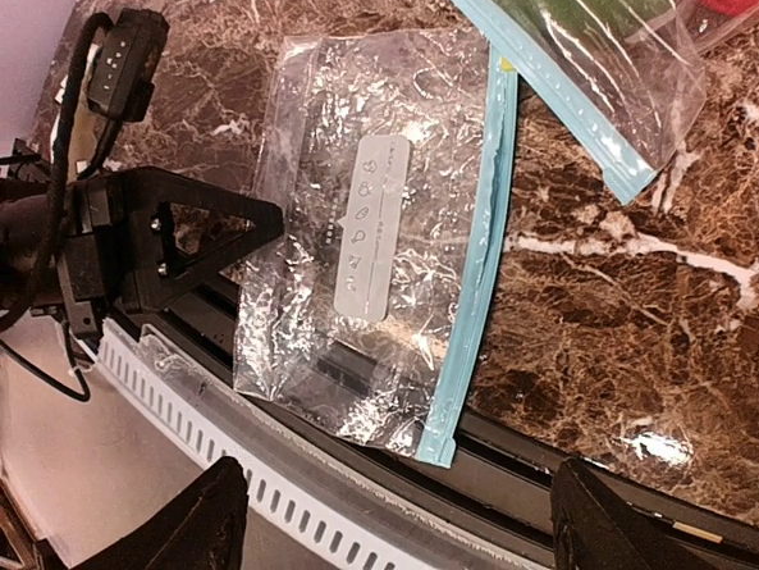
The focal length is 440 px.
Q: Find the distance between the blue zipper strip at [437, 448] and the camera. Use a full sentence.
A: From the lens, the blue zipper strip at [437, 448] is about 7.3 inches away.
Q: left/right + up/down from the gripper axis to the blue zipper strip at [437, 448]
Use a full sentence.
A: The alignment correction needed for the blue zipper strip at [437, 448] in the gripper frame is 0.7 inches right and 2.7 inches down.
